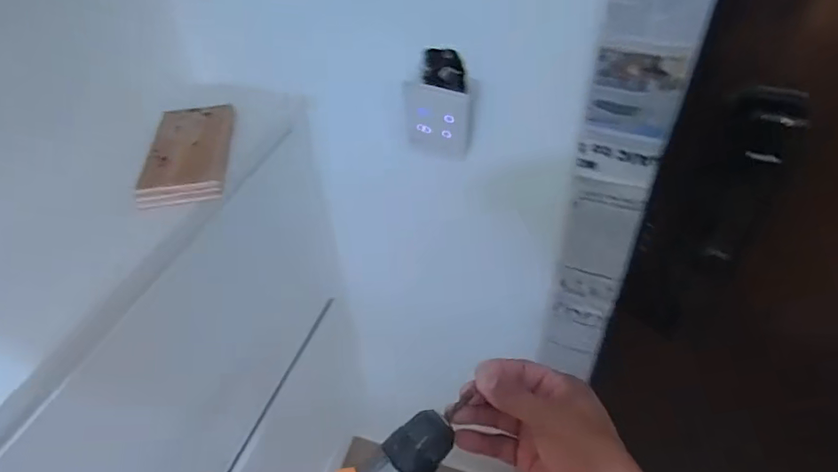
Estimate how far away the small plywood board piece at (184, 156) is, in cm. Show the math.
Edge pixels: (184, 109), (184, 203)
Physical size ≈ 12.0 cm
Size in pixels = 203 - 109 = 94 px
Focal length ≈ 520 px
Distance from the camera = focal length · physical size / size in pixels = 520 · 12.0 / 94 = 66.4 cm
